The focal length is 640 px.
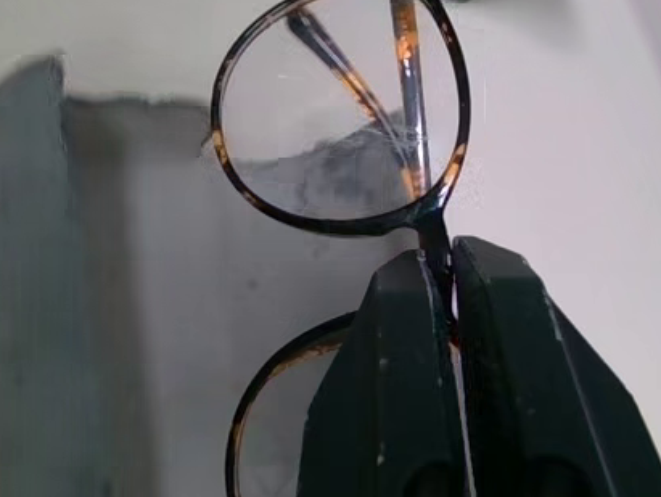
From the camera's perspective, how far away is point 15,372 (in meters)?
0.13

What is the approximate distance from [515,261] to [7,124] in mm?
116

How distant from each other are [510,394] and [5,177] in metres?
0.12

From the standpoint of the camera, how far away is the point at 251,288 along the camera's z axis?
18.4 cm

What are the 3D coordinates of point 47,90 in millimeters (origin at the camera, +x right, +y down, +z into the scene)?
(-61, -34, 141)

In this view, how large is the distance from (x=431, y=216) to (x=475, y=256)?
0.075 feet

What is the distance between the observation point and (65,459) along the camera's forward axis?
121mm

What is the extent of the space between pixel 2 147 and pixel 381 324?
109mm

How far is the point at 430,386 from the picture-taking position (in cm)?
6.3

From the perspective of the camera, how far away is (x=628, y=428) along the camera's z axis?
0.06 meters

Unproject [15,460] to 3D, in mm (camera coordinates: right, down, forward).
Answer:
(-59, 40, 124)

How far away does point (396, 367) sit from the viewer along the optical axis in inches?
2.59

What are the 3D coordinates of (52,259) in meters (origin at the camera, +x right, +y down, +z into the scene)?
(-0.056, 0.002, 0.132)

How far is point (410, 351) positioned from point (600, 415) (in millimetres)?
20

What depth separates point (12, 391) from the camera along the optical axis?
0.13 meters

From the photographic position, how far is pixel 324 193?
4.59 inches

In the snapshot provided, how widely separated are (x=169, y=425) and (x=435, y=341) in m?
0.11

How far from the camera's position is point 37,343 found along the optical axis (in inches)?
5.04
